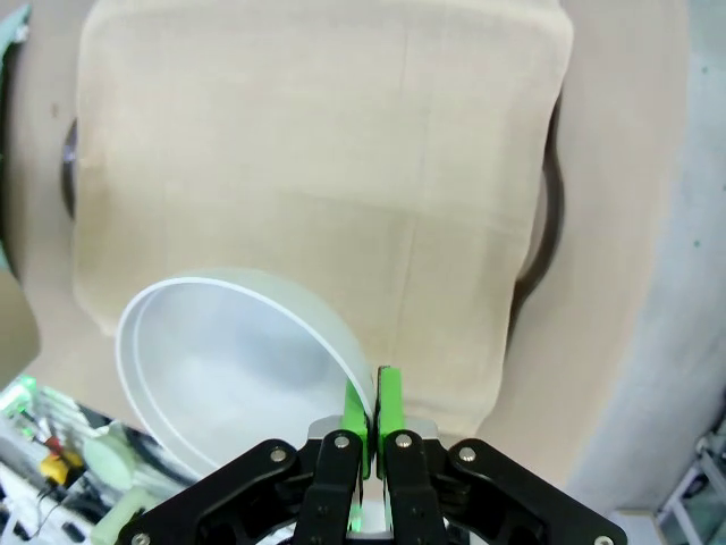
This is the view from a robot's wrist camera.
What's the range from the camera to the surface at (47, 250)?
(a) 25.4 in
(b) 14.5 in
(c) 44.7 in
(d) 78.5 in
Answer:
b
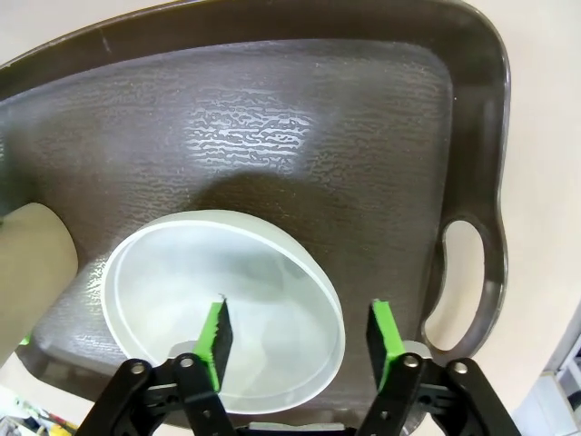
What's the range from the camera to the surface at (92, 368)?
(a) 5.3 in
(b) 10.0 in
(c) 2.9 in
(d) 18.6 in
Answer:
b
